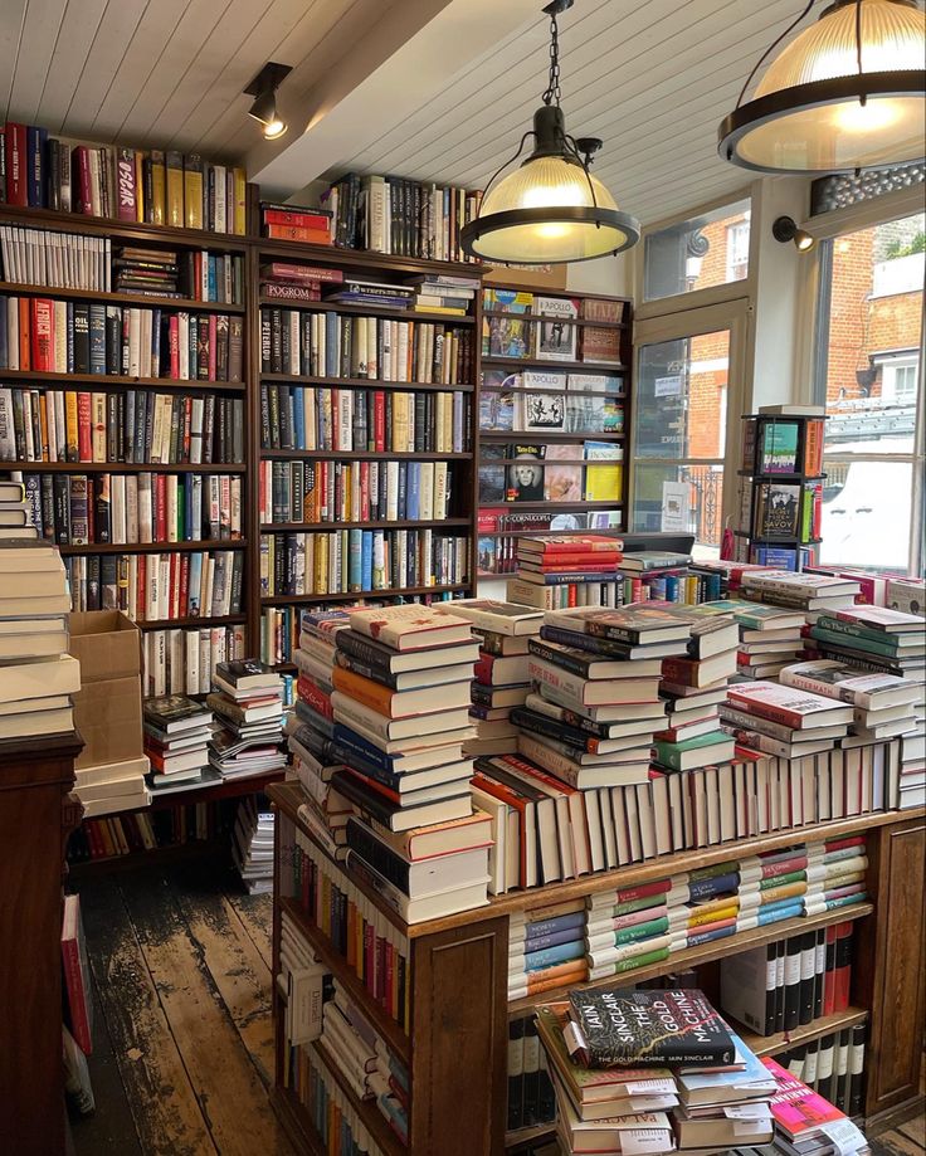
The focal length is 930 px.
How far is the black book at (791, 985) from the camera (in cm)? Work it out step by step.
Endpoints: (794, 937), (791, 1030)
Real size ≈ 20.2 cm
Size in pixels = √((794 − 791)² + (1030 − 937)²) = 93 px
Distance = focal length × real size / size in pixels = 930 × 20.2 / 93 = 202.0 cm
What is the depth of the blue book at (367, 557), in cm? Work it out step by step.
Endpoints: (367, 531), (366, 591)
Real size ≈ 26.2 cm
Size in pixels = √((367 − 366)² + (591 − 531)²) = 60 px
Distance = focal length × real size / size in pixels = 930 × 26.2 / 60 = 406.1 cm
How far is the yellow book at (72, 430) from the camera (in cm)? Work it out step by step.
Endpoints: (70, 390), (72, 462)
Real size ≈ 26.2 cm
Size in pixels = √((72 − 70)² + (462 − 390)²) = 72 px
Distance = focal length × real size / size in pixels = 930 × 26.2 / 72 = 338.4 cm
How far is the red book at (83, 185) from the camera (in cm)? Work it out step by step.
Endpoints: (80, 145), (84, 215)
Real size ≈ 25.1 cm
Size in pixels = √((84 − 80)² + (215 − 145)²) = 70 px
Distance = focal length × real size / size in pixels = 930 × 25.1 / 70 = 333.5 cm
